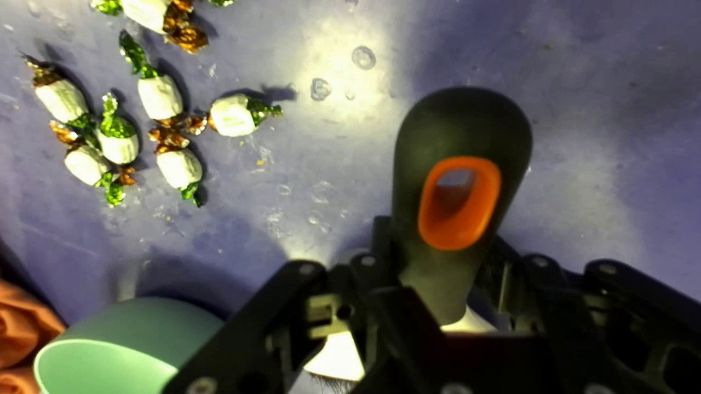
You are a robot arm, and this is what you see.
deeper object, the spot at (358, 227) vs the black-and-orange handle at (466, 129)	the spot at (358, 227)
true distance the black-and-orange handle at (466, 129) to the spot at (631, 243)	173 millimetres
measured depth of the spot at (99, 157)	255 millimetres
sensor-to-spot at (28, 185) distance	291 millimetres
est. distance the spot at (66, 160) to the spot at (28, 185)	69 millimetres
measured depth of the spot at (631, 243)	219 millimetres
